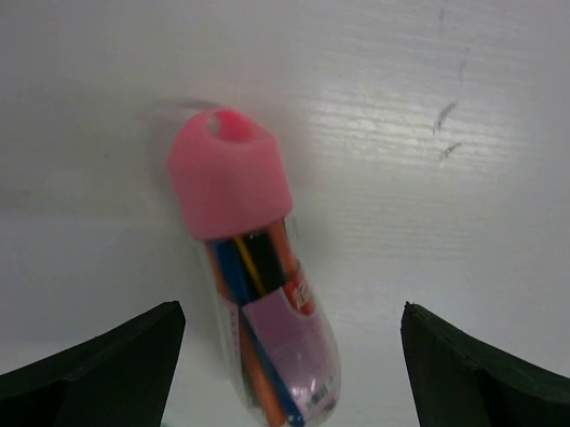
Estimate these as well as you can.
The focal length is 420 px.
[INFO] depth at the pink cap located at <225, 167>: 14.0 centimeters.
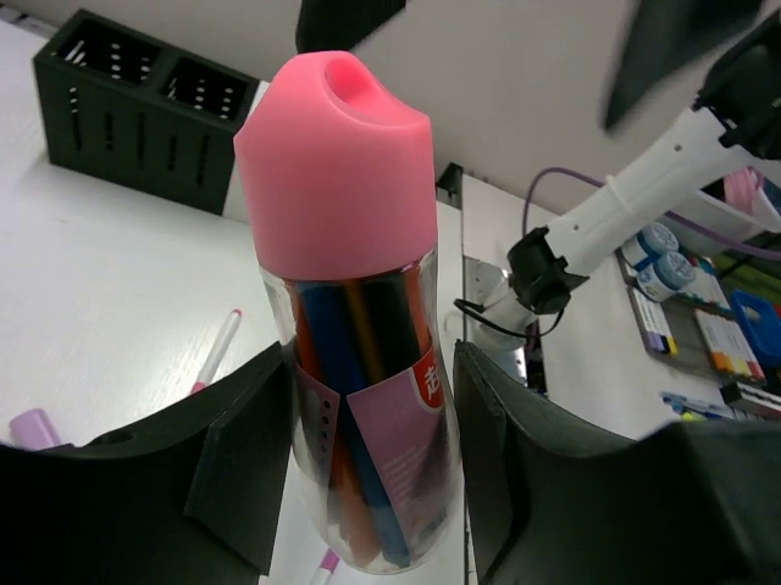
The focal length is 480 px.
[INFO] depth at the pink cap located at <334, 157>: 8.9 centimeters.
